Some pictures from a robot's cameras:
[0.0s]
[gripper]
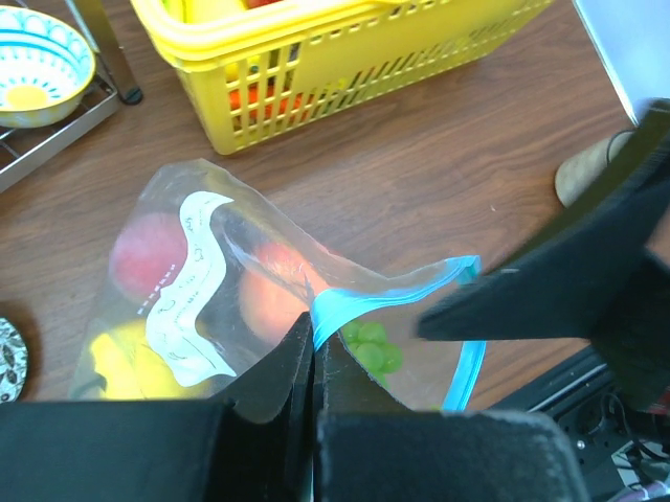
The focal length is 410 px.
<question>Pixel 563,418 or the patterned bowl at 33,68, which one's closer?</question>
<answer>patterned bowl at 33,68</answer>
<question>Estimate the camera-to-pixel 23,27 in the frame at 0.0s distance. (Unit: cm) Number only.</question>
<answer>35.4</answer>
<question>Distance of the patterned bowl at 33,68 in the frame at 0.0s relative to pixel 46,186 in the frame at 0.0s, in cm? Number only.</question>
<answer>10.7</answer>
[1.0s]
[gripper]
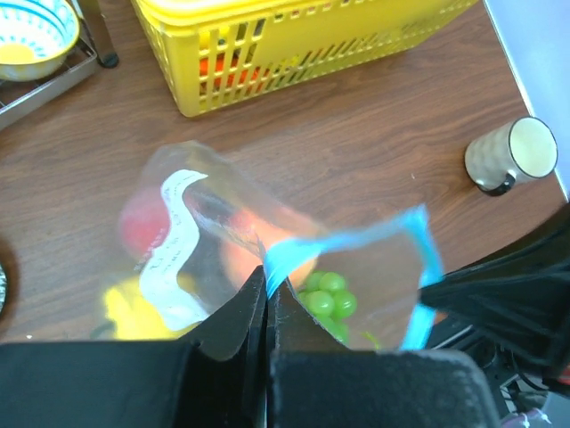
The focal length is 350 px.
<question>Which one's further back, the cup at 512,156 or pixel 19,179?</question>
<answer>cup at 512,156</answer>
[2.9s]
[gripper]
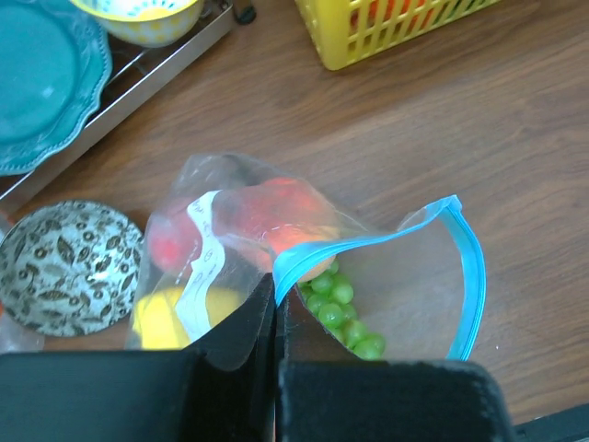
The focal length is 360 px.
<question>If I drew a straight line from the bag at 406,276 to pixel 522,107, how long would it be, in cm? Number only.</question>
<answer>20.1</answer>
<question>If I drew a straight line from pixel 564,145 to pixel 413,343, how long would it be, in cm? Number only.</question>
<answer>23.8</answer>
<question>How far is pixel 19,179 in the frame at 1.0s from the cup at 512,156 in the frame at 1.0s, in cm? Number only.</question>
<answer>59.8</answer>
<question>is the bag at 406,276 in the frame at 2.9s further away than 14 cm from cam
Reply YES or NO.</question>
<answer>YES</answer>
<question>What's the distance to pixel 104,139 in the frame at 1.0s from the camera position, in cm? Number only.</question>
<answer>39.9</answer>
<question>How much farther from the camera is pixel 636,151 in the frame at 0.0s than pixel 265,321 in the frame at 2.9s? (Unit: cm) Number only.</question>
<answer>4.4</answer>
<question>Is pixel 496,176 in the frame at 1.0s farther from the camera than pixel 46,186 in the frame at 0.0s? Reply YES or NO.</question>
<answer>YES</answer>
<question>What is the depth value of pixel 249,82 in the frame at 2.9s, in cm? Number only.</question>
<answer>36.8</answer>
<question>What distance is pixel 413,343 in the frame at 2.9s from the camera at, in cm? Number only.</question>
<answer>33.7</answer>
